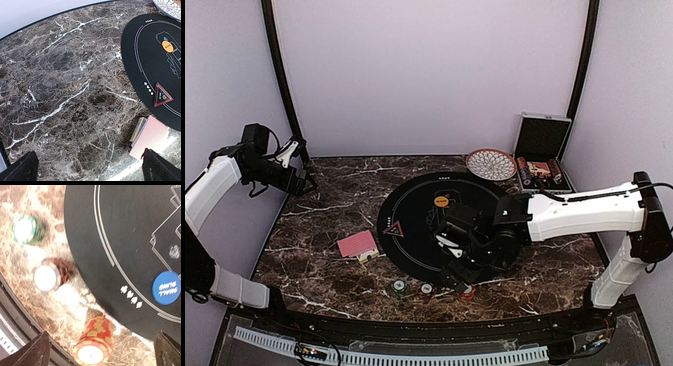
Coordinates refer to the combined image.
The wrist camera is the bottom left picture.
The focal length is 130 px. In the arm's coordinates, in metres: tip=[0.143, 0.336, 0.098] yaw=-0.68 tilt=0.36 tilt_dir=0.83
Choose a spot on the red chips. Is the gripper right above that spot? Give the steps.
Red chips: pixel (94, 343)
Spot straight below the gripper: (101, 307)
Error right in the picture ≈ -0.008 m
Error up in the picture ≈ -0.021 m
Picture right, in the arm's axes = (cos(yaw), sin(yaw)) = (cos(-0.68), sin(-0.68)) = (0.778, -0.629)
Picture up, in the arm's axes = (-sin(yaw), cos(yaw)) = (0.629, 0.778)
Move = error right × picture right + error up × picture up = -0.008 × (0.778, -0.629) + (-0.021) × (0.629, 0.778) = (-0.019, -0.011) m
New position = tip + move = (0.143, 0.336) + (-0.019, -0.011) = (0.124, 0.325) m
Length of the move = √((-0.019)² + (-0.011)²) = 0.022 m
Lined up (within 0.02 m)? 0.022 ≥ 0.02, so no
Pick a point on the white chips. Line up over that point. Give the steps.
White chips: pixel (47, 277)
Spot straight below the gripper: (101, 307)
Error right in the picture ≈ -0.061 m
Error up in the picture ≈ 0.047 m
Picture right, in the arm's axes = (cos(yaw), sin(yaw)) = (cos(-0.68), sin(-0.68)) = (0.778, -0.629)
Picture up, in the arm's axes = (-sin(yaw), cos(yaw)) = (0.629, 0.778)
Move = error right × picture right + error up × picture up = -0.061 × (0.778, -0.629) + 0.047 × (0.629, 0.778) = (-0.018, 0.075) m
New position = tip + move = (0.143, 0.336) + (-0.018, 0.075) = (0.125, 0.411) m
Length of the move = √((-0.018)² + 0.075²) = 0.077 m
Lined up before the move (within 0.02 m)? 0.077 ≥ 0.02, so no
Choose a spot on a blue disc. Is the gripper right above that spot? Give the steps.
Blue disc: pixel (166, 287)
Spot straight below the gripper: (101, 307)
Error right in the picture ≈ 0.094 m
Error up in the picture ≈ 0.028 m
Picture right, in the arm's axes = (cos(yaw), sin(yaw)) = (cos(-0.68), sin(-0.68)) = (0.778, -0.629)
Picture up, in the arm's axes = (-sin(yaw), cos(yaw)) = (0.629, 0.778)
Move = error right × picture right + error up × picture up = 0.094 × (0.778, -0.629) + 0.028 × (0.629, 0.778) = (0.091, -0.037) m
New position = tip + move = (0.143, 0.336) + (0.091, -0.037) = (0.234, 0.299) m
Length of the move = √(0.091² + (-0.037)²) = 0.098 m
Lined up (within 0.02 m)? 0.098 ≥ 0.02, so no
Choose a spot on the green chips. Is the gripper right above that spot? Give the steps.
Green chips: pixel (28, 229)
Spot straight below the gripper: (101, 307)
Error right in the picture ≈ -0.092 m
Error up in the picture ≈ 0.106 m
Picture right, in the arm's axes = (cos(yaw), sin(yaw)) = (cos(-0.68), sin(-0.68)) = (0.778, -0.629)
Picture up, in the arm's axes = (-sin(yaw), cos(yaw)) = (0.629, 0.778)
Move = error right × picture right + error up × picture up = -0.092 × (0.778, -0.629) + 0.106 × (0.629, 0.778) = (-0.005, 0.140) m
New position = tip + move = (0.143, 0.336) + (-0.005, 0.140) = (0.138, 0.476) m
Length of the move = √((-0.005)² + 0.140²) = 0.140 m
Lined up (within 0.02 m)? 0.140 ≥ 0.02, so no
